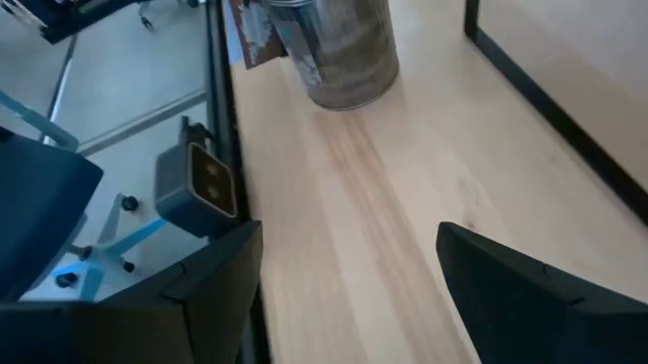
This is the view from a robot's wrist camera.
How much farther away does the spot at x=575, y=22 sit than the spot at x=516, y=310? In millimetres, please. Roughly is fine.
151

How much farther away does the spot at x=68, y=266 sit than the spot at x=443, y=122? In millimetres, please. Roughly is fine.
1003

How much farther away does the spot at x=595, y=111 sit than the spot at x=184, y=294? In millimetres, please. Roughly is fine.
126

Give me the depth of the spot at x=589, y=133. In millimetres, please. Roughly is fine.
180

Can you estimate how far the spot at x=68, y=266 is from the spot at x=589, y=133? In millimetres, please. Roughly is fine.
1549

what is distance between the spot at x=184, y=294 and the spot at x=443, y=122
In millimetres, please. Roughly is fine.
195

